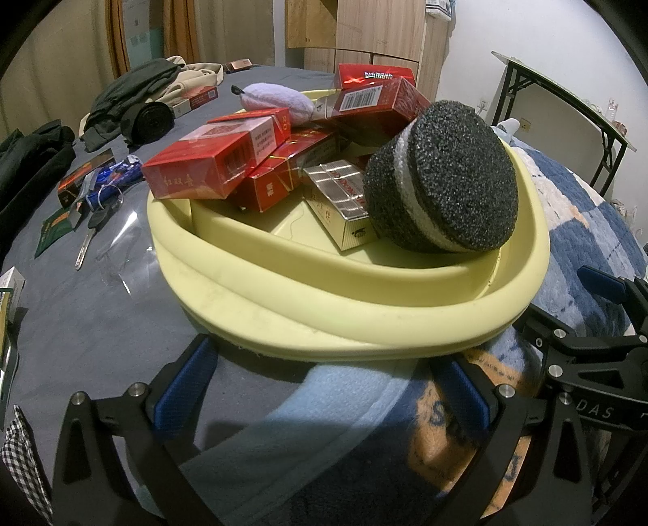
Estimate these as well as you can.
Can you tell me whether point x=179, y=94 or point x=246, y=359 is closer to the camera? Going with point x=246, y=359.
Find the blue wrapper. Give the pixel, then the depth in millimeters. x=117, y=177, 165 mm
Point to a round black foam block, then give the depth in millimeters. x=446, y=182, 68 mm
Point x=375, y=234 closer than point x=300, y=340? No.
